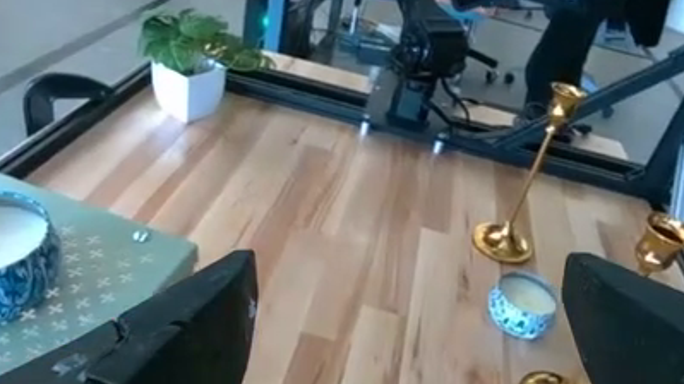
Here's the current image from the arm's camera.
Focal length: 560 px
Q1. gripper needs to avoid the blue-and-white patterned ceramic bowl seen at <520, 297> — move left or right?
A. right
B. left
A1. B

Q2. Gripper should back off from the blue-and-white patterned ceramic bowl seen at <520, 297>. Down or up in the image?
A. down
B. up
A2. B

